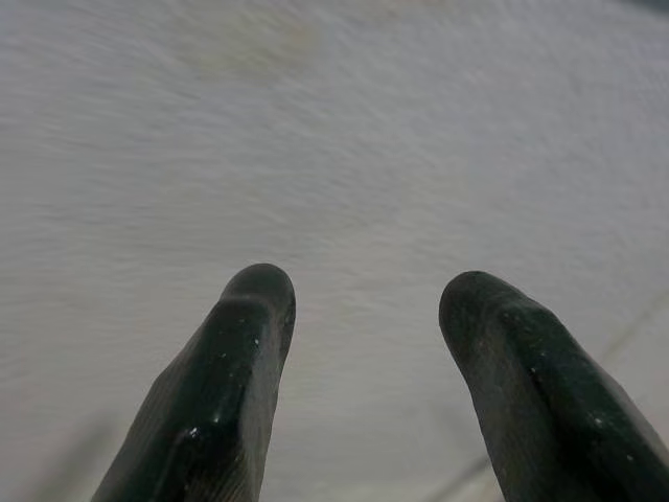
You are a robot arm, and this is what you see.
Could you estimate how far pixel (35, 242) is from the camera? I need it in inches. ~5.5 inches
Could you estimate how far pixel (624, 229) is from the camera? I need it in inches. ~7.2 inches
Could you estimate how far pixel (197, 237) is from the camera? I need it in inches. ~5.8 inches
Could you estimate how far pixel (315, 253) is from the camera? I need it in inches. ~6.4 inches
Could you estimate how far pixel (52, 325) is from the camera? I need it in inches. ~6.5 inches
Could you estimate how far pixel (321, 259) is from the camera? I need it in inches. ~6.5 inches
